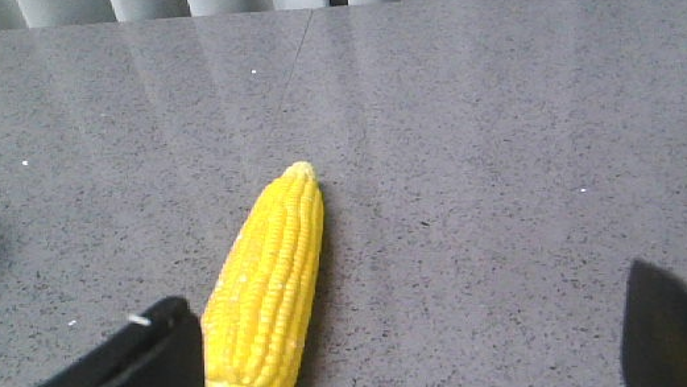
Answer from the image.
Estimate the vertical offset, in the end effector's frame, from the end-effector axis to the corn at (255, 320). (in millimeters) Move the gripper 105 mm down.
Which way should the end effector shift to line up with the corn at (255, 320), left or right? Left.
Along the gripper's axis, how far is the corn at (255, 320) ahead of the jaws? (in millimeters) Something like 159 mm.
